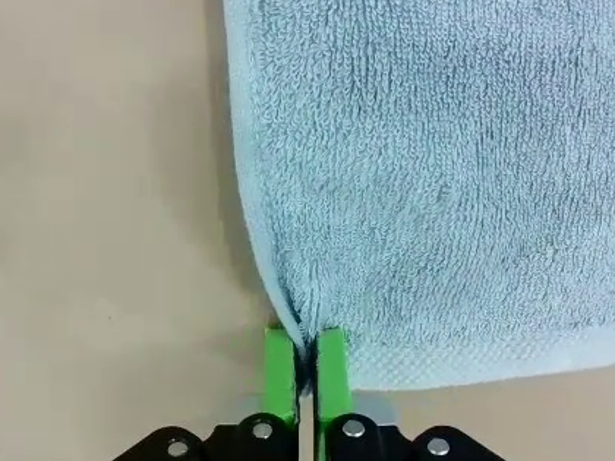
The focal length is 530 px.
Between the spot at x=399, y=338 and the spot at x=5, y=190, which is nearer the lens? spot at x=5, y=190
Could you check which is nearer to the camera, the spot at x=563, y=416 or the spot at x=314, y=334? spot at x=314, y=334
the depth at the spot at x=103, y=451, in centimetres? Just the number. 17.4
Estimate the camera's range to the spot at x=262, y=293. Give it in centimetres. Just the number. 15.0
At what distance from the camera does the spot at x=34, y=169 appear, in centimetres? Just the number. 13.2
